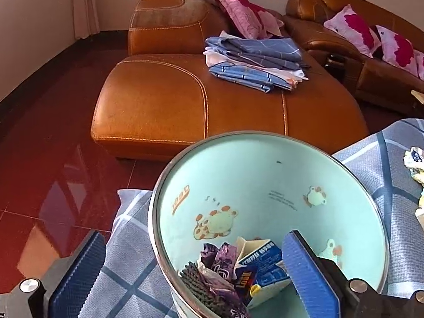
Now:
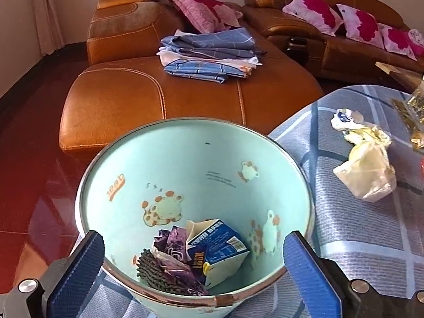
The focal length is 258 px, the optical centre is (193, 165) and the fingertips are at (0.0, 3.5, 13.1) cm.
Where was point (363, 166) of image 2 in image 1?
out of view
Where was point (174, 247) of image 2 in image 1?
[221, 264]
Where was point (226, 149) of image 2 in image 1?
[297, 171]
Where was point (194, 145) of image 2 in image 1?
[263, 162]
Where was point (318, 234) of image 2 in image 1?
[391, 273]
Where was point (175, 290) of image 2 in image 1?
[217, 308]
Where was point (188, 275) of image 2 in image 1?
[232, 295]
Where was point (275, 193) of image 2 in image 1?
[342, 223]
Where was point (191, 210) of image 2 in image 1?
[244, 227]
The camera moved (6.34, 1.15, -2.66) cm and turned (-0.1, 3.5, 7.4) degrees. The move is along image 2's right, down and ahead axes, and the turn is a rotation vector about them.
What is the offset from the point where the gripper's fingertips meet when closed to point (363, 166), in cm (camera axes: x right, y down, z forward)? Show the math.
Same point in image 1: out of view, so can't triangulate
Depth ≈ 17.5 cm
Right of the camera ≈ 13.7 cm
Down from the camera ≈ 0.1 cm
Offset = (right, down, depth) - fingertips = (13.7, 0.1, 17.5) - (0.0, 3.5, 13.1) = (13.7, -3.4, 4.4) cm
Between the fingers? no
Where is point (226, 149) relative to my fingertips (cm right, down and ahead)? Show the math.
Same point in image 1: (297, 171)
Lens distortion: too large to triangulate
Depth ≈ 32.3 cm
Right of the camera = (x - centre x) * depth / focal length = (226 - 193) * 32.3 / 258 = 4.1 cm
Down from the camera = (y - centre y) * depth / focal length = (149 - 165) * 32.3 / 258 = -2.0 cm
Offset = (right, down, depth) - fingertips = (4.1, -2.0, 32.3) - (0.0, 3.5, 13.1) = (4.1, -5.5, 19.2) cm
Between the fingers? no
